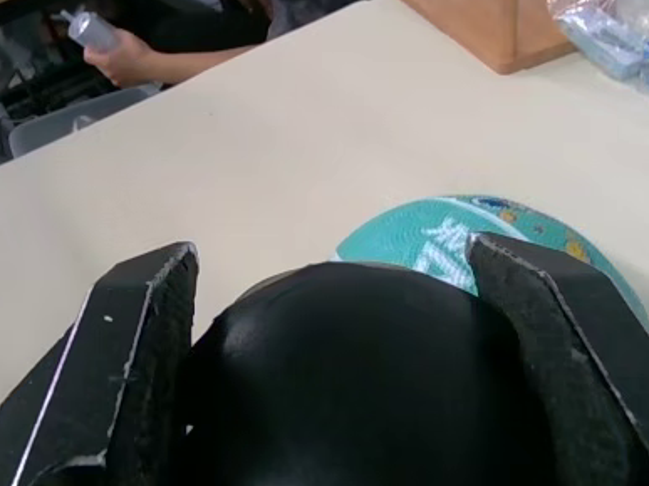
Tell me the distance between the camera and point [425, 396]. I need it in inches. No need to be exact. Just the number. 3
Quick check: how far is point [342, 408] from point [93, 367]? I need it in inches. No need to be exact. Just the number. 1
Check whether the distance from the camera to point [342, 408] exceeds 2 inches. True or false? true
Is point [83, 349] at less than 6 inches from the camera? True or false? true
In this photo, does point [93, 367] lie less than 1 inch from the point the shot was taken from? True or false? false
I'd like the distance from the camera to point [279, 392]. I need it in inches. No need to be exact. Just the number. 3
What's the distance to point [359, 424] from the camera position? I need it in inches. No need to be exact. Just the number. 3
